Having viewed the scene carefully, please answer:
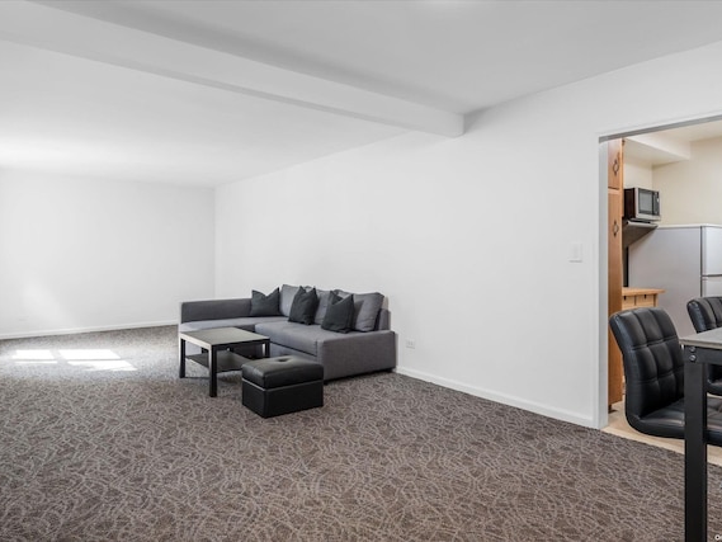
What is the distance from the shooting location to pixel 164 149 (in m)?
5.91

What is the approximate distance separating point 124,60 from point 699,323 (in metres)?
3.50

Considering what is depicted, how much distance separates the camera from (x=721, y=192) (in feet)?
18.6

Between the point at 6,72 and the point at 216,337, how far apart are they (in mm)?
2675

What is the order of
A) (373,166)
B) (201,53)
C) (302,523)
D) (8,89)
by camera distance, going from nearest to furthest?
(302,523), (201,53), (8,89), (373,166)

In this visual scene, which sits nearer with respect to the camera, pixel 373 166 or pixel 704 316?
pixel 704 316

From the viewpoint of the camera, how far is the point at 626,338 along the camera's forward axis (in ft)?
6.21

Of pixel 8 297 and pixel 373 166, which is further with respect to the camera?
pixel 8 297

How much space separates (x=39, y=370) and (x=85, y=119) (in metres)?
2.77

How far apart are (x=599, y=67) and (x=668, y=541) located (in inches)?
115

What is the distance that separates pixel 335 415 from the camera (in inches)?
151

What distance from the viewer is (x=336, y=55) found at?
3199mm

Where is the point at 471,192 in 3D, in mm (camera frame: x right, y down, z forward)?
(1015, -724, 4472)

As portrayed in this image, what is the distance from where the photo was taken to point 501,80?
144 inches

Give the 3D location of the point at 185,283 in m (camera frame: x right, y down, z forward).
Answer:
(-3.25, 0.24, 8.94)

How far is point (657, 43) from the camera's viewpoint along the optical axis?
304 centimetres

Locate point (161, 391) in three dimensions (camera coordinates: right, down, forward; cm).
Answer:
(-185, 112, 447)

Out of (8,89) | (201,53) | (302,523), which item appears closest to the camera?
(302,523)

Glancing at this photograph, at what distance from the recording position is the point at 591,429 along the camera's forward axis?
3.56 meters

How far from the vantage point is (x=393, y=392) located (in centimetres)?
449

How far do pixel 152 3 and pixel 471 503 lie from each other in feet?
10.1

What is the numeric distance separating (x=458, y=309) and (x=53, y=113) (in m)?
4.19

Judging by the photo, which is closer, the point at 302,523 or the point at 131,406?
the point at 302,523
